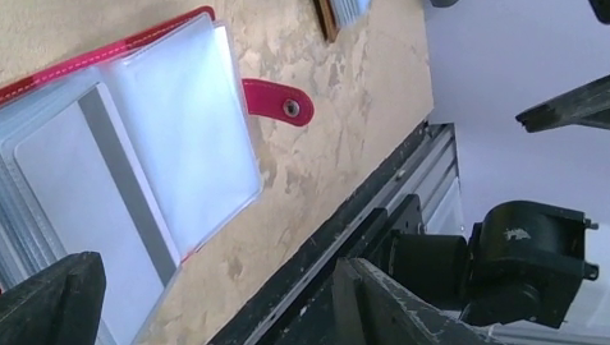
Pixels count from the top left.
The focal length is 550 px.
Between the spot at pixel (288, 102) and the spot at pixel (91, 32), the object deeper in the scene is the spot at pixel (288, 102).
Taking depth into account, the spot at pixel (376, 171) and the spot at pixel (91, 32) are 13.1 inches apart.
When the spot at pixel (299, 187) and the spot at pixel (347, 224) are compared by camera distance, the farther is the spot at pixel (347, 224).
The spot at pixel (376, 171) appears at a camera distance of 20.0 inches.
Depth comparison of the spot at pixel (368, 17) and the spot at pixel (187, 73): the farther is the spot at pixel (368, 17).
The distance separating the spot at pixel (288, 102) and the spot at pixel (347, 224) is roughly 7.0 inches.
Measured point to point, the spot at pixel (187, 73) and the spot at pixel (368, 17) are 11.7 inches apart.
